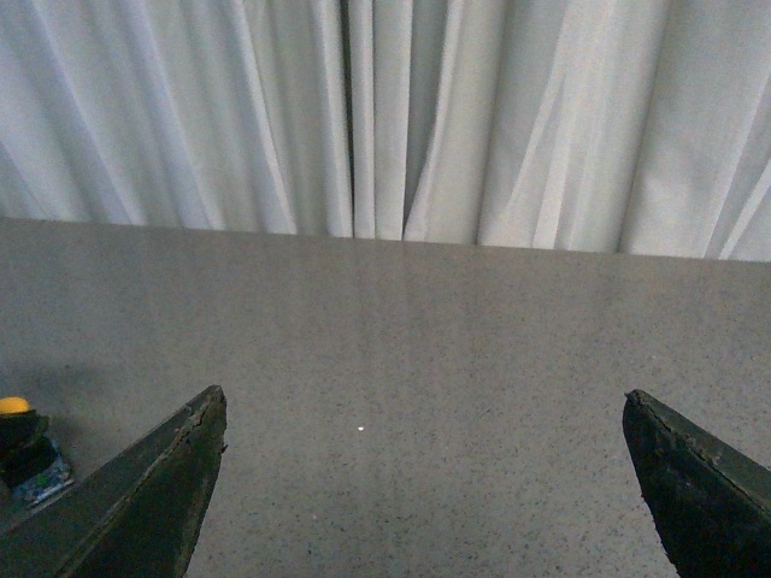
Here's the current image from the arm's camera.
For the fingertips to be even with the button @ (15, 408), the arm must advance 6.6 inches.
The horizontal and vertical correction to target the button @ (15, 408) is 10.4 inches to the left and 6.4 inches down.
